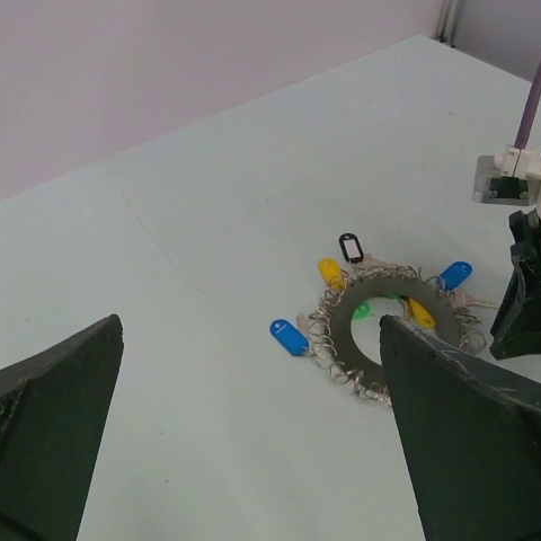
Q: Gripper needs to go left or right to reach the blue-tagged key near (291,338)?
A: Right.
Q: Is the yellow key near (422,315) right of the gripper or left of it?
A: Right.
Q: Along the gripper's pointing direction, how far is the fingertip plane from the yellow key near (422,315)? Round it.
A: Approx. 18 cm.
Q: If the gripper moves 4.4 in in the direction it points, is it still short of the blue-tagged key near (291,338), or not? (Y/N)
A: Y.
